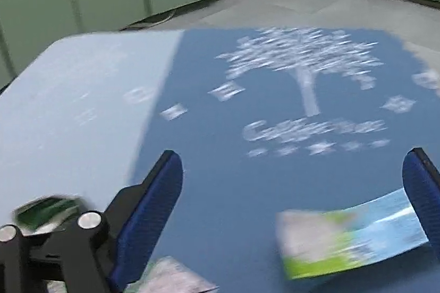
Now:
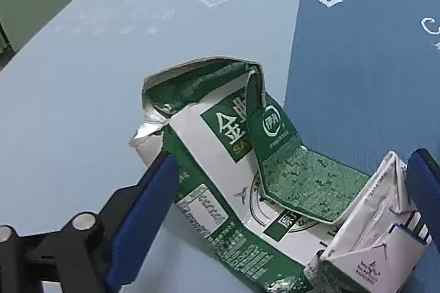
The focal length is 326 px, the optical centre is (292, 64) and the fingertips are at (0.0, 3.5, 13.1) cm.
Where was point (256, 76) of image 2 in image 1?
[78, 209]
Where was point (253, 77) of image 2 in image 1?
[76, 210]
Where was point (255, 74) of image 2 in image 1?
[77, 207]
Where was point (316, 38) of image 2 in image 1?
[151, 156]
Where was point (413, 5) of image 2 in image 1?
[247, 109]
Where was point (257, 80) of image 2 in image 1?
[77, 213]
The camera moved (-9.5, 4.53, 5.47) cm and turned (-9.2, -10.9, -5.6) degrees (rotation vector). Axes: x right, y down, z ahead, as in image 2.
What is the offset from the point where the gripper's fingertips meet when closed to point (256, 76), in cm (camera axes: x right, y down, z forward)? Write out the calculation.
In image 1: (78, 209)
Lens distortion: too large to triangulate
Estimated depth ≈ 13.7 cm
Right of the camera = (x − centre x) × depth ÷ focal length = (256 − 292) × 13.7 ÷ 326 = -1.5 cm
Down from the camera = (y − centre y) × depth ÷ focal length = (76 − 64) × 13.7 ÷ 326 = 0.5 cm
Offset = (right, down, depth) − fingertips = (-1.5, 0.5, 13.7) − (0.0, 3.5, 13.1) = (-1.5, -3.0, 0.6) cm
Between the fingers? no
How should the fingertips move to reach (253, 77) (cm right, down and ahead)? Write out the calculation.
In image 1: (76, 210)
Lens distortion: too large to triangulate
Estimated depth ≈ 13.6 cm
Right of the camera = (x − centre x) × depth ÷ focal length = (253 − 292) × 13.6 ÷ 326 = -1.6 cm
Down from the camera = (y − centre y) × depth ÷ focal length = (77 − 64) × 13.6 ÷ 326 = 0.5 cm
Offset = (right, down, depth) − fingertips = (-1.6, 0.5, 13.6) − (0.0, 3.5, 13.1) = (-1.6, -3.0, 0.5) cm
Between the fingers? no
